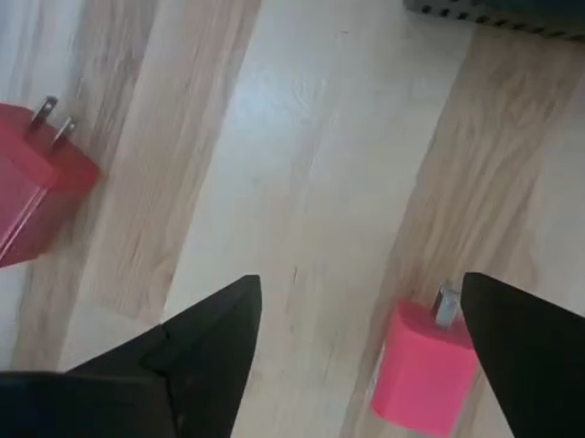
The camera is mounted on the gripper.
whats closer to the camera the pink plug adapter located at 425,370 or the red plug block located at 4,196 The pink plug adapter is nearer.
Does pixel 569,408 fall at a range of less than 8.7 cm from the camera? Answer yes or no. yes
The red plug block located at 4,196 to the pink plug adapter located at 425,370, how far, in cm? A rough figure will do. roughly 19 cm
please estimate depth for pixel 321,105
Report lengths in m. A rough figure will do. About 0.17 m from the camera.
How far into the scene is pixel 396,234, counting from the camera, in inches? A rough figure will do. The camera is 7 in from pixel 396,234.
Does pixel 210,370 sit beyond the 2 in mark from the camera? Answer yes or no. yes
